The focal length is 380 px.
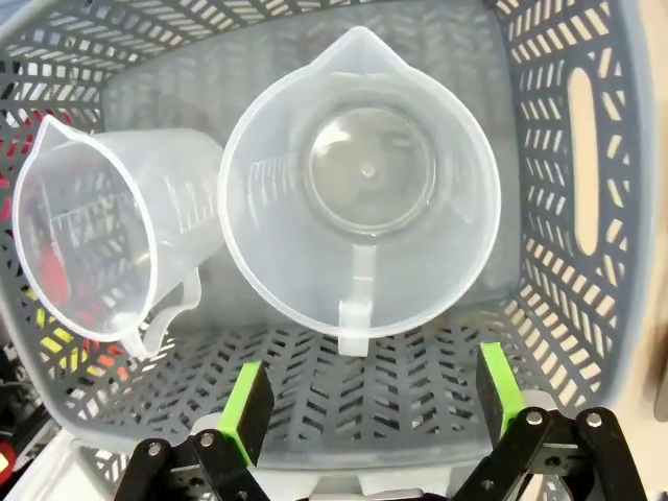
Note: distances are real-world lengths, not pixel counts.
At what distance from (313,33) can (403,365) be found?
0.664ft

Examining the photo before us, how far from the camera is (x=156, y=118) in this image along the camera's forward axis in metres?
0.229

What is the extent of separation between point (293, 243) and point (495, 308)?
14.2 cm

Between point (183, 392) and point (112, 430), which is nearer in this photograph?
point (112, 430)

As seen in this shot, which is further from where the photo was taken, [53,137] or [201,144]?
[201,144]

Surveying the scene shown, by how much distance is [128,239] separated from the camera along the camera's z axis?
0.736 ft

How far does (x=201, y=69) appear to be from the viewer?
0.709 ft

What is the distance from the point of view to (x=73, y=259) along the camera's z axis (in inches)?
6.87

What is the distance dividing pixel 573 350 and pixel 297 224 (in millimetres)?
160

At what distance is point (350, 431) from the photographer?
162 mm

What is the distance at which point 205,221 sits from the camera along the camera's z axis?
0.187 m

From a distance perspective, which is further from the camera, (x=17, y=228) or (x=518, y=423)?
(x=17, y=228)

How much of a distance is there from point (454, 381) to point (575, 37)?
0.174 m

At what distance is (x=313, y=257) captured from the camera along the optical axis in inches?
7.49

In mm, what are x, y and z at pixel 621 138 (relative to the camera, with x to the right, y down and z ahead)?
(106, -44, 108)

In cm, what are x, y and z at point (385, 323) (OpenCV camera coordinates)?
(1.8, 2.5, 14.0)

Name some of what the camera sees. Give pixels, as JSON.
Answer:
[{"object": "clear handled beaker", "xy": [360, 176]}]

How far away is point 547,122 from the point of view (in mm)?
168
